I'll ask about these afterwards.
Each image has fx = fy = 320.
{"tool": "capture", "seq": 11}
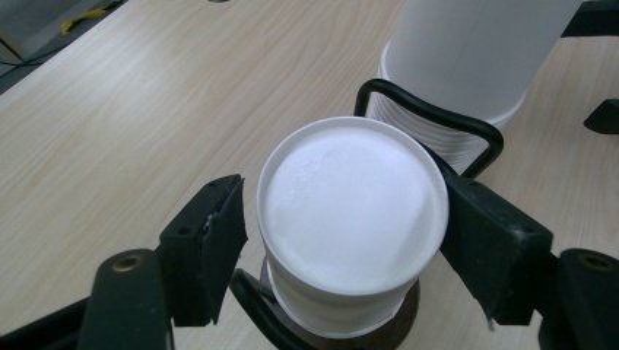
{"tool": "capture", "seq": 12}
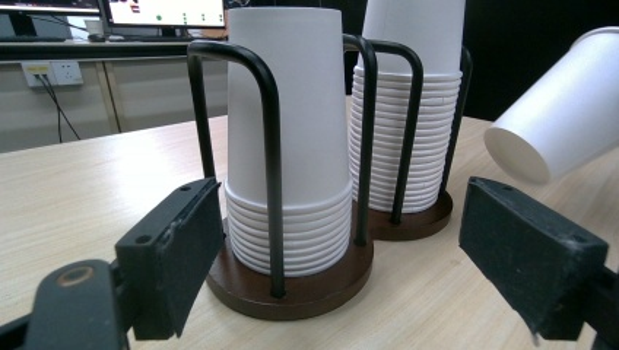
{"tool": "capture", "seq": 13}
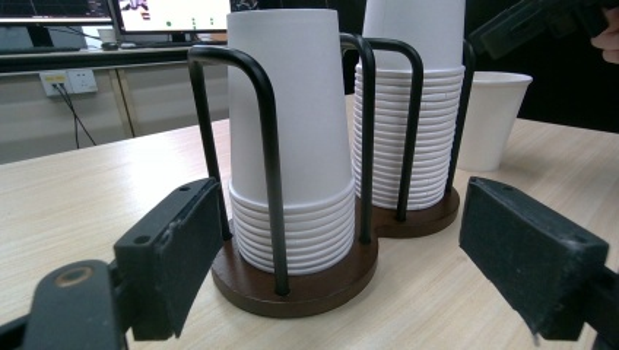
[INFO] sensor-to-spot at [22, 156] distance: 49 in.
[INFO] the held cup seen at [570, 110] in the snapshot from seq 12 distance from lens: 8 in.
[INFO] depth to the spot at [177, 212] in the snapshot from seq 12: 3 in.
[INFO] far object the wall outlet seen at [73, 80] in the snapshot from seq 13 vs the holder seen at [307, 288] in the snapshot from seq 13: The wall outlet.
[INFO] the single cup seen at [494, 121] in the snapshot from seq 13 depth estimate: 12 in.
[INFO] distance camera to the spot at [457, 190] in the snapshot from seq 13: 11 in.
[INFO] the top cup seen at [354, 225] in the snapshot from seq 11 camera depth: 3 in.
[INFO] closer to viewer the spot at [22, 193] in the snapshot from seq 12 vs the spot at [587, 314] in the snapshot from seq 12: The spot at [587, 314] in the snapshot from seq 12.
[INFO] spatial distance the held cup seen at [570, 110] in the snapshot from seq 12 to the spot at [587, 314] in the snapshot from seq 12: 7 in.
